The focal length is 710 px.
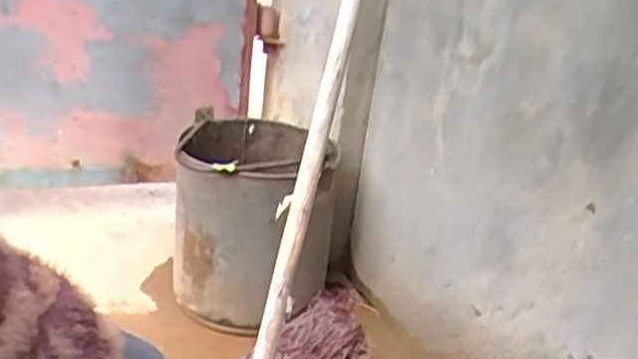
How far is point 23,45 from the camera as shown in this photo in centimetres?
117.6

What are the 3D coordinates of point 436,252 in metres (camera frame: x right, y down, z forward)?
(0.174, 0.109, 1.055)

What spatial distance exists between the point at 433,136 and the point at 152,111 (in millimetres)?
559

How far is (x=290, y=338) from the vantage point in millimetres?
1035

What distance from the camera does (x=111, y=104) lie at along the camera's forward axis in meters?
1.306

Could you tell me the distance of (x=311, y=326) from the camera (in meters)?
1.074

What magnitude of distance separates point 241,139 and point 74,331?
0.931 metres

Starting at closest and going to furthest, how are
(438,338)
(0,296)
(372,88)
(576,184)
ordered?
(0,296)
(576,184)
(438,338)
(372,88)

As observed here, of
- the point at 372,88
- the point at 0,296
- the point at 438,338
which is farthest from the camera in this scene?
the point at 372,88

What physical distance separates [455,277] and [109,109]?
704 millimetres

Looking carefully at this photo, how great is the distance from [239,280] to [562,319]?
18.35 inches

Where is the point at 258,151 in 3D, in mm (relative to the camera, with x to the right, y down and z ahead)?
(-104, -49, 1229)

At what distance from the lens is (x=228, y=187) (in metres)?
1.029

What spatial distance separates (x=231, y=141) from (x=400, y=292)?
15.01 inches

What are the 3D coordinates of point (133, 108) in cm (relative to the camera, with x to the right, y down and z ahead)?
(-34.6, -13.3, 132.1)

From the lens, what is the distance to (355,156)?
1214 millimetres

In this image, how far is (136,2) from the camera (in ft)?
4.142

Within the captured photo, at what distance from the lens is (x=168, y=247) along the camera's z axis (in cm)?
131.4

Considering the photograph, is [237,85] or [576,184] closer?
[576,184]

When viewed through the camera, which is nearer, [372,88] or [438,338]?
[438,338]

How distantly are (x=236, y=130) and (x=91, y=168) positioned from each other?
0.294m

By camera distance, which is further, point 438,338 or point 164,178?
point 164,178

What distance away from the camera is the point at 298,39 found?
4.215 ft
